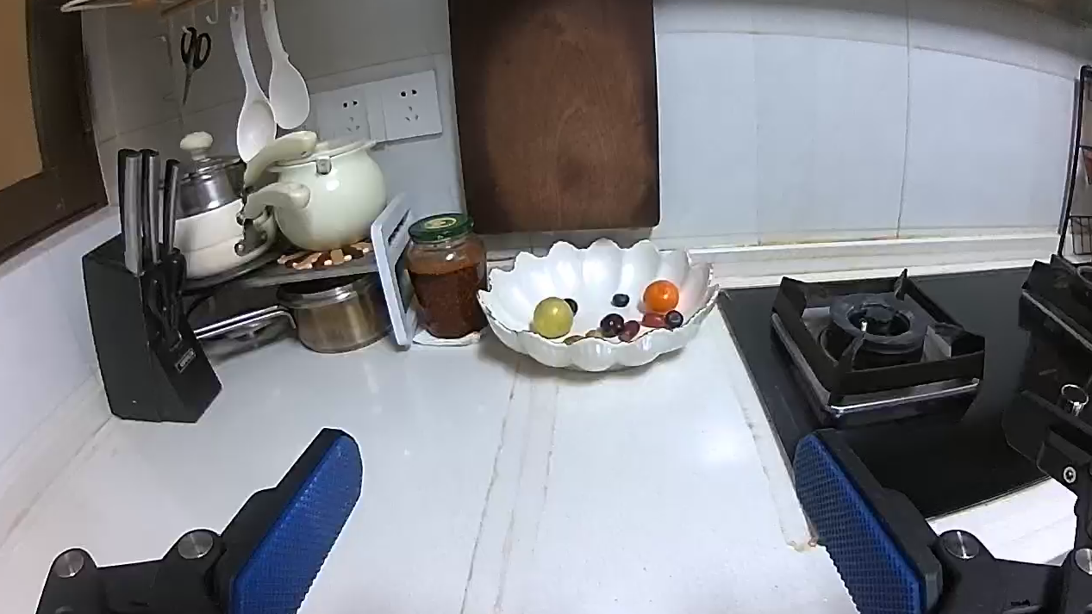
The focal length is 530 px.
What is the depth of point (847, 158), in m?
0.700
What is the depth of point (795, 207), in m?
0.736
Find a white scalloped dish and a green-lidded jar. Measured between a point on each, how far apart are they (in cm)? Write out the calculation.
White scalloped dish: at (590, 274), depth ~ 73.8 cm
Green-lidded jar: at (446, 258), depth ~ 61.9 cm
Difference in the image plane ~ 17.5 cm
Depth difference = 73.8 - 61.9 = 11.9 cm
Distance = sqrt(difference in the image plane**2 + depth difference**2) = sqrt(17.5**2 + 11.9**2) = 21.2 cm
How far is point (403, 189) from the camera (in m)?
0.739
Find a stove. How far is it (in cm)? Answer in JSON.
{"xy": [945, 456], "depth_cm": 37.3}
